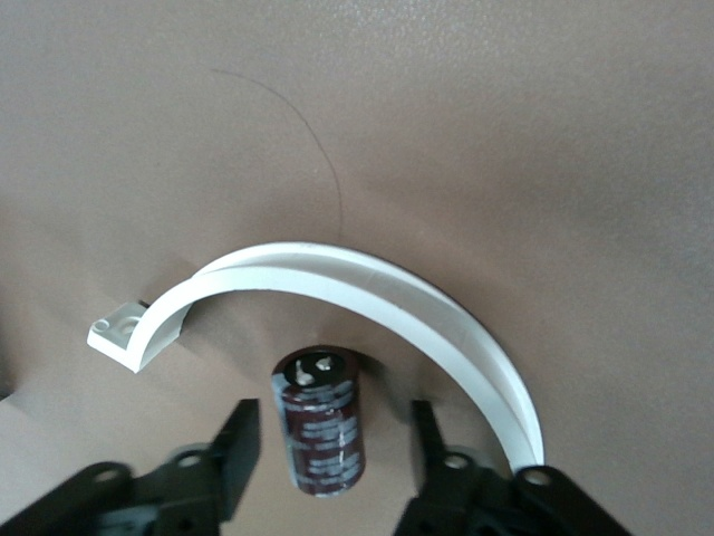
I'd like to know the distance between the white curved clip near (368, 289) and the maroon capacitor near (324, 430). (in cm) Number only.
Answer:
5.6
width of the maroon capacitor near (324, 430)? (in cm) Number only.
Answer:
2.7
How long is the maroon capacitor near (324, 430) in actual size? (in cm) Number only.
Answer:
5.2
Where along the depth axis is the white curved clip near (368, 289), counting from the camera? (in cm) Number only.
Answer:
11.8
